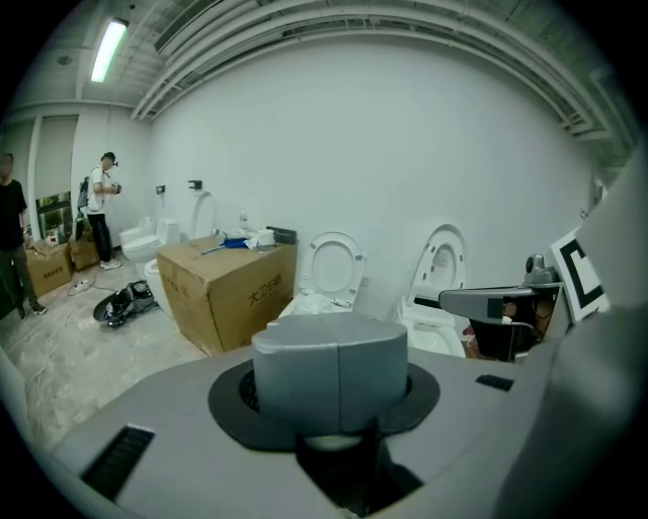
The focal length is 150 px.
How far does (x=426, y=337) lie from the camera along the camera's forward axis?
836 mm

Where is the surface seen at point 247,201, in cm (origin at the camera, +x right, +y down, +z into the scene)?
(-68.9, -53.8, 124.5)

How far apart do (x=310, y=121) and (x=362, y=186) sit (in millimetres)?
660

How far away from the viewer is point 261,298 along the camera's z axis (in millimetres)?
886

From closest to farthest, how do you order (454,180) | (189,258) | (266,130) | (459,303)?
(459,303) < (189,258) < (454,180) < (266,130)

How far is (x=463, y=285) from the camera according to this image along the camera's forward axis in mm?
787

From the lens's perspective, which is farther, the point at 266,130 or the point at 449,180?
the point at 266,130

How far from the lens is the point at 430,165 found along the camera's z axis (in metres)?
0.811

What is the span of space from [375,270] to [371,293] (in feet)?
0.652

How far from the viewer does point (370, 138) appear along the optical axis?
86.5cm

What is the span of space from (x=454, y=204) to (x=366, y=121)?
0.842 m

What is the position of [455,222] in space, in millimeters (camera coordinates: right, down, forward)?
(913, -268, 861)

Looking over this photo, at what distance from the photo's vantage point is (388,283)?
3.670 feet

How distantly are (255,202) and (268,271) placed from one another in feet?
2.318

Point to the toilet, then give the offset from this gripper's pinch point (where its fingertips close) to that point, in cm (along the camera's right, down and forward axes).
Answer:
(327,271), offset (1.2, 0.8, 79.2)

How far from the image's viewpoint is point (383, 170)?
91.2cm

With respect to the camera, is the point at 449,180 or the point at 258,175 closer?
the point at 449,180

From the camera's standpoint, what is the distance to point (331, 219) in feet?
3.606
